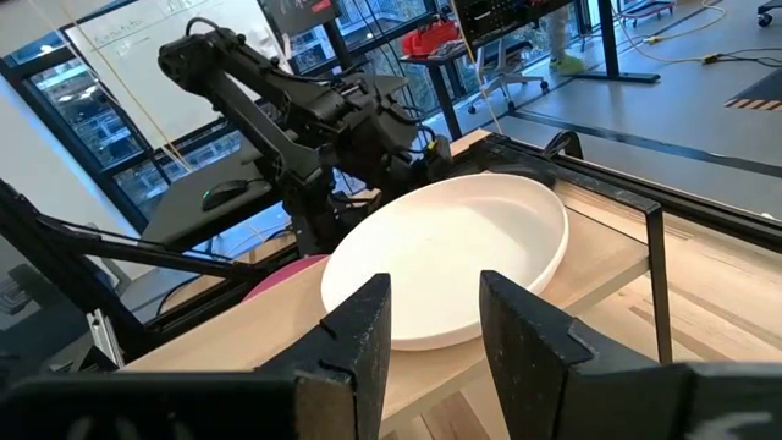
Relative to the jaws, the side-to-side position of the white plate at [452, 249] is 29 mm to the right.
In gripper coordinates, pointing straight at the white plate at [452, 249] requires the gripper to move down.
